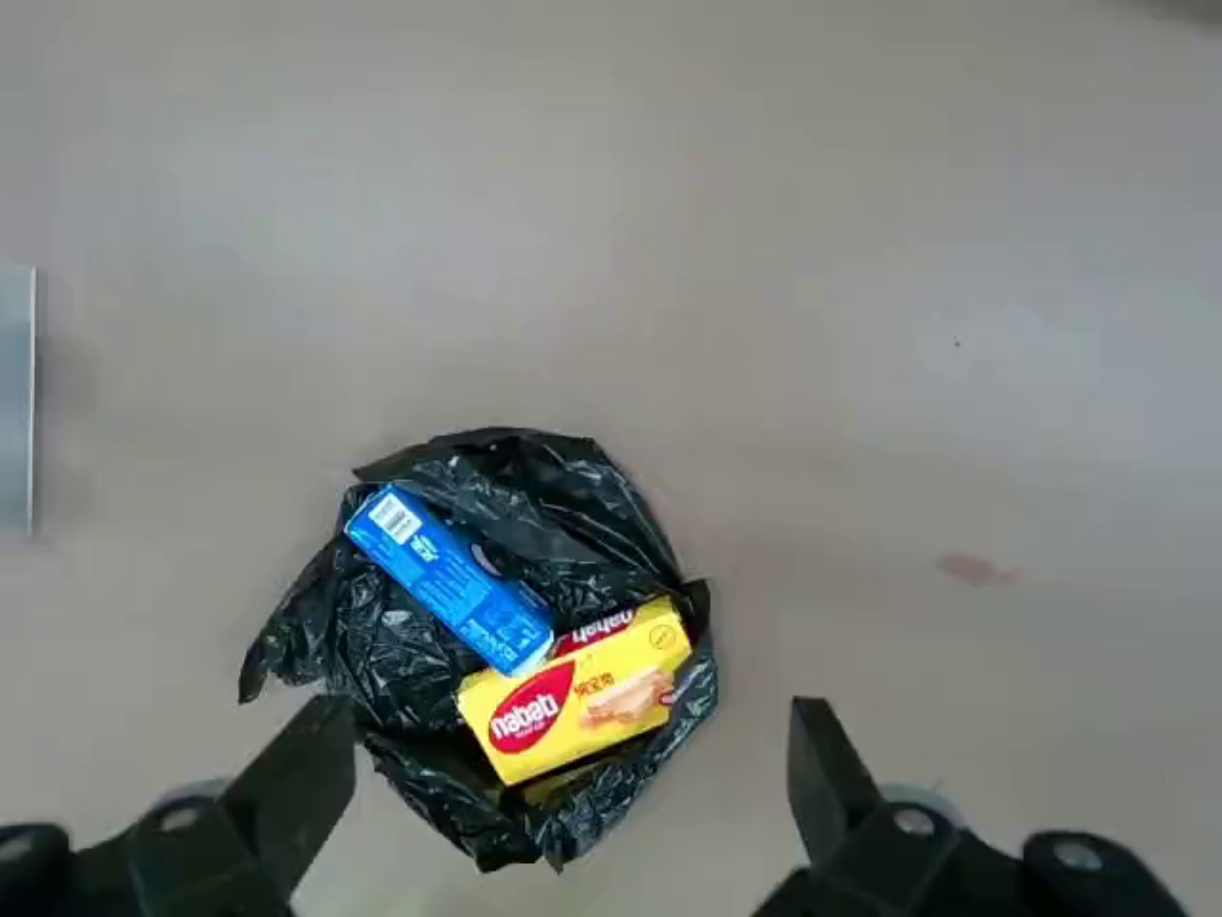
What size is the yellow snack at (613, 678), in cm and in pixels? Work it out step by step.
True size ≈ 19.7 cm
Opposite edges: (476, 735), (690, 648)
Apparent size = √((690 - 476)² + (735 - 648)²) = 231 px
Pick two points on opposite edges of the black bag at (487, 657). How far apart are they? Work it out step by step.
True size ≈ 32.2 cm
Opposite edges: (395, 788), (619, 471)
Apparent size = √((619 - 395)² + (788 - 471)²) = 388 px
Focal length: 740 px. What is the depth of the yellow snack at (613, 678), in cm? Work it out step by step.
Distance = focal length × true size / apparent size = 740 × 19.7 / 231 = 63.1 cm
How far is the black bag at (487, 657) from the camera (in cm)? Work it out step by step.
Distance = focal length × true size / apparent size = 740 × 32.2 / 388 = 61.4 cm
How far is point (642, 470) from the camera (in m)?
0.621
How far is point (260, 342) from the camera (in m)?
0.606
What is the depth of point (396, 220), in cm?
58.6
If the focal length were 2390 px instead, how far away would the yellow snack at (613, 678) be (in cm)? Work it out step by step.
Distance = focal length × true size / apparent size = 2390 × 19.7 / 231 = 203.8 cm
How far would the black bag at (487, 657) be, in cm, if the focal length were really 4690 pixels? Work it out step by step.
Distance = focal length × true size / apparent size = 4690 × 32.2 / 388 = 389.2 cm
